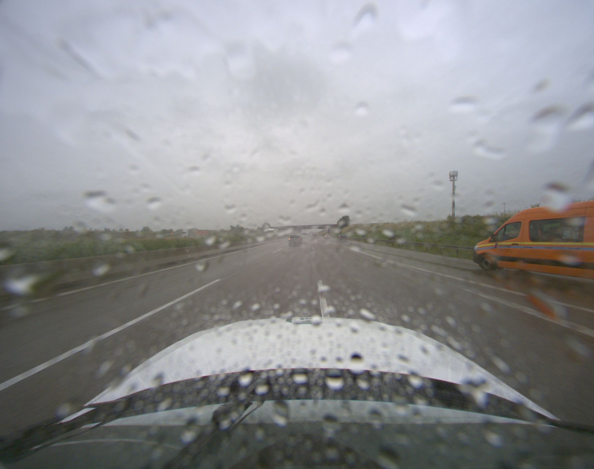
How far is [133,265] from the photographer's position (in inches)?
395

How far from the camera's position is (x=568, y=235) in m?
7.20

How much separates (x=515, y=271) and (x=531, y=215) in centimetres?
205

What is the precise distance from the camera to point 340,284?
22.0 feet

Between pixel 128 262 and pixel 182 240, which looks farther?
pixel 182 240

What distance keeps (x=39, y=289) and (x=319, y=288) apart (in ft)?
26.6

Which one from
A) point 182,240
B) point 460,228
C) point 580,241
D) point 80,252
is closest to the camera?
point 580,241

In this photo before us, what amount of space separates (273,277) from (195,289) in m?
2.59

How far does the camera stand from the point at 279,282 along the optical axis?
695cm

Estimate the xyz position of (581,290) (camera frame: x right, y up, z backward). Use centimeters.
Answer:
(804, -163, -638)

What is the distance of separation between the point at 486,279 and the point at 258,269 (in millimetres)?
8192

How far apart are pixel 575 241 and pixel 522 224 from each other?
5.41ft

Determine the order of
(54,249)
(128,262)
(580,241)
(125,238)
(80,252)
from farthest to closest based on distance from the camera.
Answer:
(125,238) > (128,262) > (80,252) > (54,249) > (580,241)

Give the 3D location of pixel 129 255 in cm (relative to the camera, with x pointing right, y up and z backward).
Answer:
(-775, -101, -1002)

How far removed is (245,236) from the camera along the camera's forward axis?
2834 centimetres

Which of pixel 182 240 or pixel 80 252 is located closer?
pixel 80 252

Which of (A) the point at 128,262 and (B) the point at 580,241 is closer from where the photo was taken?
(B) the point at 580,241

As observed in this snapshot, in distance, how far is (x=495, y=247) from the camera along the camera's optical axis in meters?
9.20

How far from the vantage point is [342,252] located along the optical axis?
17954mm

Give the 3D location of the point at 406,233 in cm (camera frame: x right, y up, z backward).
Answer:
(1628, -11, -3430)

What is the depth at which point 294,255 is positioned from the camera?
15.5 m

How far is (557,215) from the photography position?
7.28 m

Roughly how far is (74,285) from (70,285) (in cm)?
8
